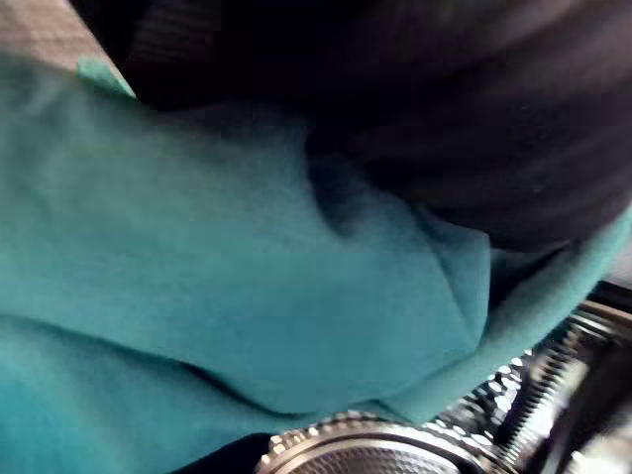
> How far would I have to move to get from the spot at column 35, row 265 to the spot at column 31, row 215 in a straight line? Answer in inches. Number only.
0.5
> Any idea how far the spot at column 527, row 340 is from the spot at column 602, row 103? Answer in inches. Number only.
2.3
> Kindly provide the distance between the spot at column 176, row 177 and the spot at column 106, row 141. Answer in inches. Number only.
0.8
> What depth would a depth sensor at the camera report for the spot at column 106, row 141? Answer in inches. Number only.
3.2
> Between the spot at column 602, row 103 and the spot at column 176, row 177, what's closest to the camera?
spot at column 602, row 103
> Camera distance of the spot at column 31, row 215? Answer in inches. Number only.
3.2
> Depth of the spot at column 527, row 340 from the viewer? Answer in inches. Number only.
3.0
